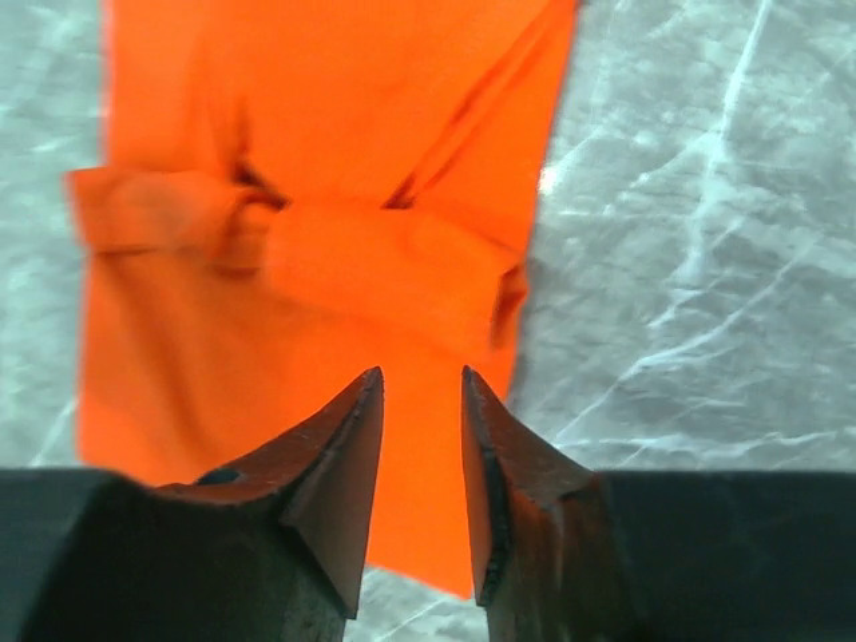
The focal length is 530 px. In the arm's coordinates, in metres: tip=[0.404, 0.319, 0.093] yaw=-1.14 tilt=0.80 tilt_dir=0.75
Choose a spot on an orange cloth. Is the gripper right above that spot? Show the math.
Orange cloth: pixel (304, 214)
Going straight down, the gripper lands at: (467, 351)
Error right in the image ≈ -0.063 m
Error up in the image ≈ 0.051 m
Image right, in the arm's axes = (cos(yaw), sin(yaw)) = (cos(-1.14), sin(-1.14)) = (0.418, -0.909)
Image up, in the arm's axes = (-sin(yaw), cos(yaw)) = (0.909, 0.418)
Move = error right × image right + error up × image up = -0.063 × (0.418, -0.909) + 0.051 × (0.909, 0.418) = (0.020, 0.079) m
Target = tip + move = (0.404, 0.319) + (0.020, 0.079) = (0.424, 0.398) m
Distance to move = √(0.020² + 0.079²) = 0.081 m
Lined up (within 0.02 m)? 0.081 ≥ 0.02, so no
